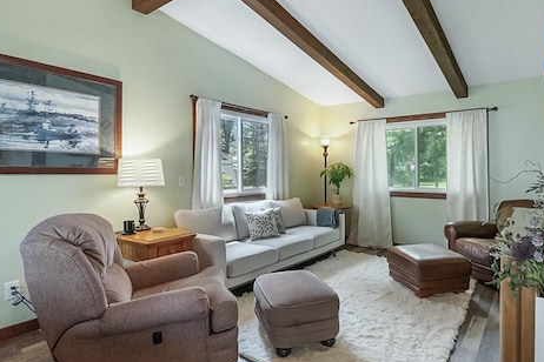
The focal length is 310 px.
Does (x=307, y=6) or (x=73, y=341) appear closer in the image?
(x=73, y=341)

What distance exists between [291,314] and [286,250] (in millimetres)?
1430

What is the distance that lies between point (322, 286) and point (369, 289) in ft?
3.63

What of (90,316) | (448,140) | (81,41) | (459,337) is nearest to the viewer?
(90,316)

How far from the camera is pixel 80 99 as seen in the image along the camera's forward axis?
290 centimetres

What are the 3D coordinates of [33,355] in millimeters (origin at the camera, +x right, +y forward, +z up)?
(-1587, 2354, -1185)

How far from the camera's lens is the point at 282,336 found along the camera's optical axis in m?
2.03

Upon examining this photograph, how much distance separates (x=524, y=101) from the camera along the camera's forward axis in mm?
3553

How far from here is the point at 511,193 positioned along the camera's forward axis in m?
3.67

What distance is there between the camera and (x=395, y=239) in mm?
4730

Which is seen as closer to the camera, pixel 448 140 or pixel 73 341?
pixel 73 341

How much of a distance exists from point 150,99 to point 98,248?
1.98 metres

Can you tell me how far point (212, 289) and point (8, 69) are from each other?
2.23m

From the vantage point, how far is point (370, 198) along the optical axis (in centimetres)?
485

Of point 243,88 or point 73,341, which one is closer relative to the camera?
point 73,341

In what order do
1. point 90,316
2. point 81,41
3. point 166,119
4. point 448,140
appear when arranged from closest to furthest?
point 90,316 < point 81,41 < point 166,119 < point 448,140

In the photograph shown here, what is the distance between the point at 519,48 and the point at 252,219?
3543 millimetres

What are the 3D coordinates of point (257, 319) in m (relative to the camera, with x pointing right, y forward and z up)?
(-0.10, 2.60, -1.13)

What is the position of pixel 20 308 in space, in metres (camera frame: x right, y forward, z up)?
(-1.91, 2.69, -0.99)

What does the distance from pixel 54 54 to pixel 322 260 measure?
139 inches

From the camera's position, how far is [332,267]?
12.6 ft

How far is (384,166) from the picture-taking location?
187 inches

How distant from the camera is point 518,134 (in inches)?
142
